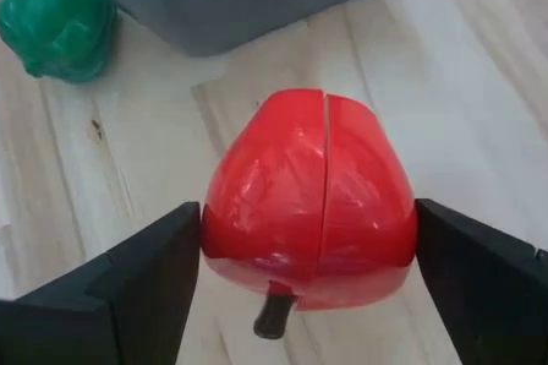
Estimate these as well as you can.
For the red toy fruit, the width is 5.2 cm.
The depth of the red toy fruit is 8.5 cm.
